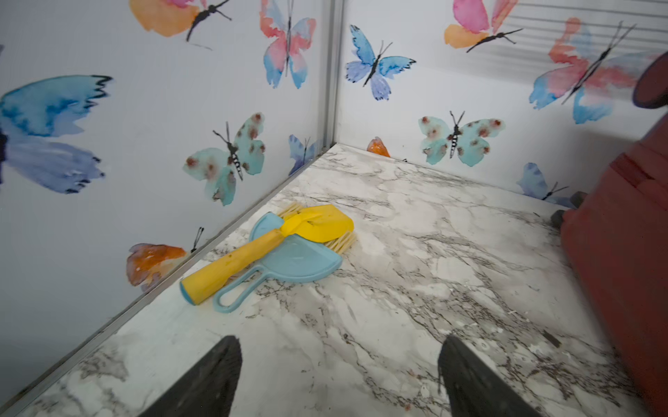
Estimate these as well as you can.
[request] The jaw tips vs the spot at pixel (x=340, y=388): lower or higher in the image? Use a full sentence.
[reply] The jaw tips are higher in the image.
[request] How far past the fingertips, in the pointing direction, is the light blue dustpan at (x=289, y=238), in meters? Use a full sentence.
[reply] The light blue dustpan at (x=289, y=238) lies ahead of the gripper tips, along the gripper axis, by 0.182m.
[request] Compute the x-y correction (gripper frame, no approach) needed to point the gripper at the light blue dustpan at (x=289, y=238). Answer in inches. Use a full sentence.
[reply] To line the gripper up with the light blue dustpan at (x=289, y=238) in its own frame, it should move 2.3in left and 2.7in down.
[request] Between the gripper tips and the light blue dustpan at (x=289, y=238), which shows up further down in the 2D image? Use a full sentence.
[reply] The gripper tips are further down in the 2D image.
